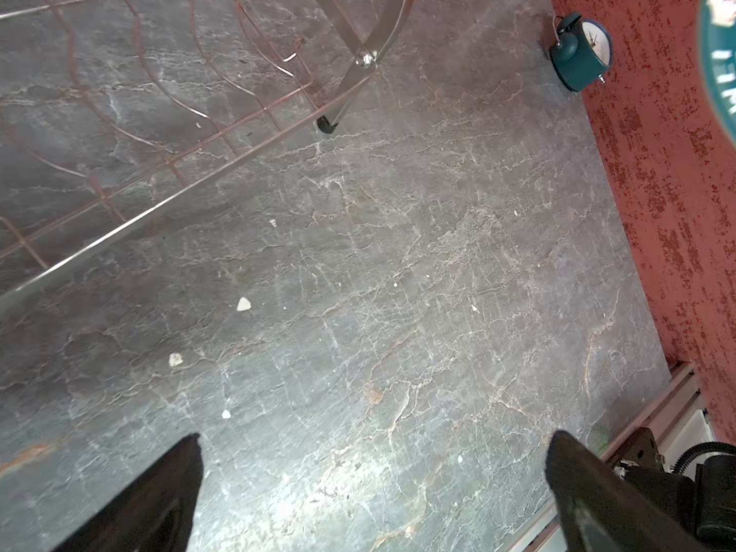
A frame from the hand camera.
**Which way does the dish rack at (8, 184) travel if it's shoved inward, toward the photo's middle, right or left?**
Right.

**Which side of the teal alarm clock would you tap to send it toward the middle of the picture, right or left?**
Right.

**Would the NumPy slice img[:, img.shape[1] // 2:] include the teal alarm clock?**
Yes.

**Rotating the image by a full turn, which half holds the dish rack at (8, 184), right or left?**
Left.

